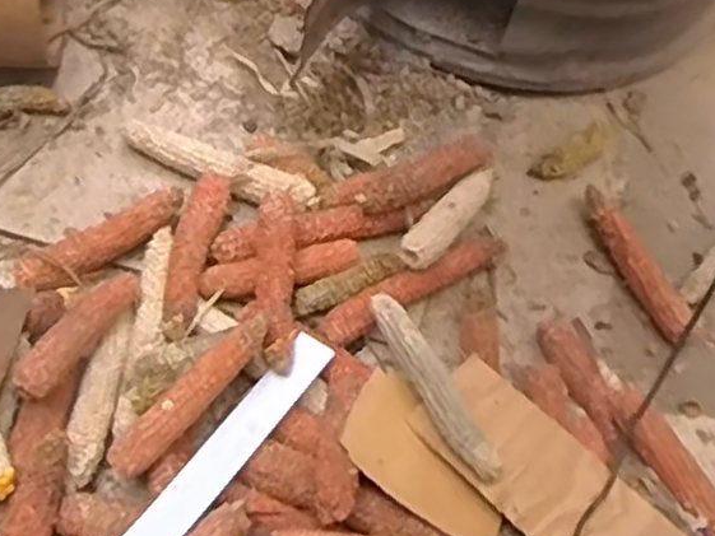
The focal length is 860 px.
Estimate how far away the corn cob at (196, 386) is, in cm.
58.9
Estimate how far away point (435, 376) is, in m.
0.597
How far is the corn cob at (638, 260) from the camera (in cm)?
69.8
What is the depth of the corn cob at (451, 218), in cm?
69.1
